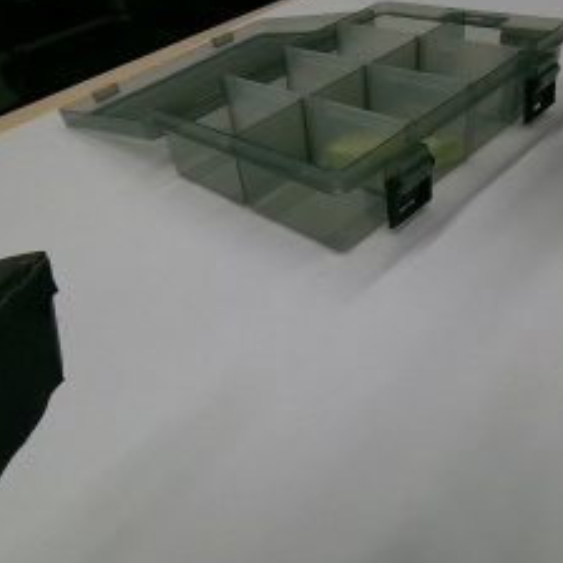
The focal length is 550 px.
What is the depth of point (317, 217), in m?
0.238
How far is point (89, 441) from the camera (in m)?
0.179
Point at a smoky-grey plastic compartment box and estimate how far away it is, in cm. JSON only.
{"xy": [320, 111], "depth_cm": 26.4}
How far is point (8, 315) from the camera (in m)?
0.077
